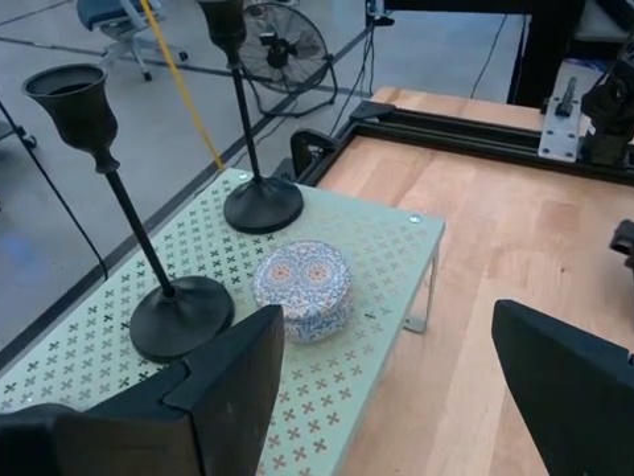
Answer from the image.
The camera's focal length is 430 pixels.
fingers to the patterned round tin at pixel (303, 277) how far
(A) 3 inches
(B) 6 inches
B
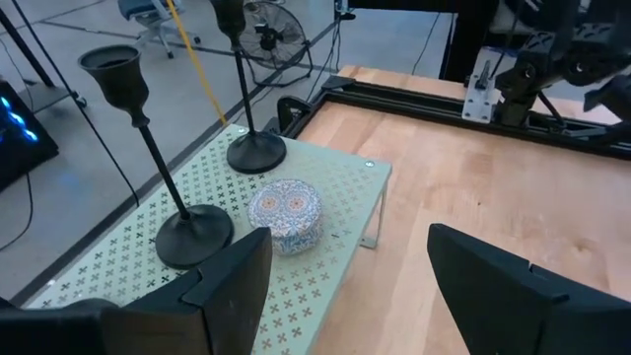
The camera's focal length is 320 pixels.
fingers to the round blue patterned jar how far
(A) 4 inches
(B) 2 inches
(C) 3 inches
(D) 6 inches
D
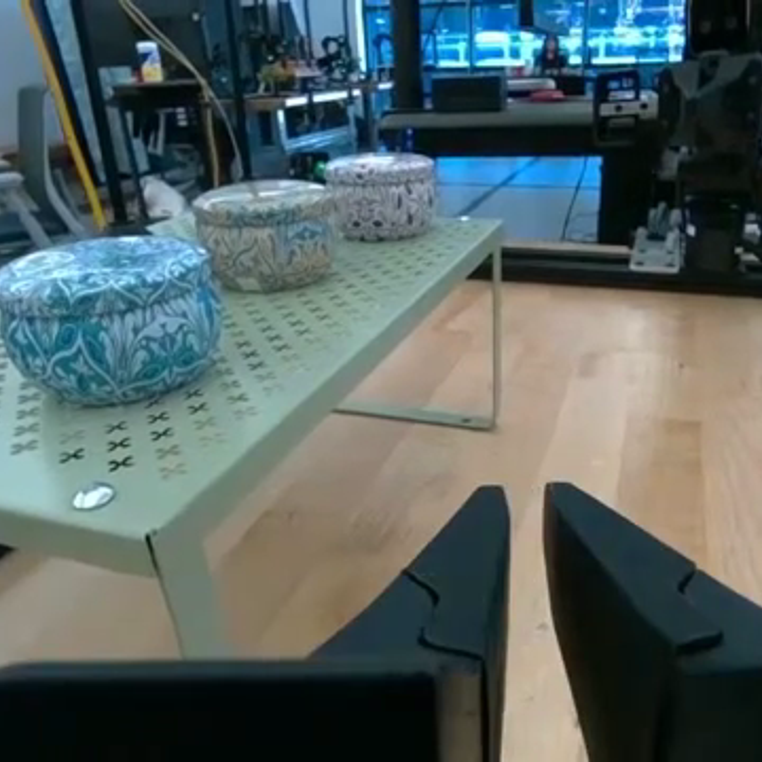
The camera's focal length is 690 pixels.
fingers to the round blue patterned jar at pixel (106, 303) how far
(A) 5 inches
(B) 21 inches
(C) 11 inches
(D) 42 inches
A
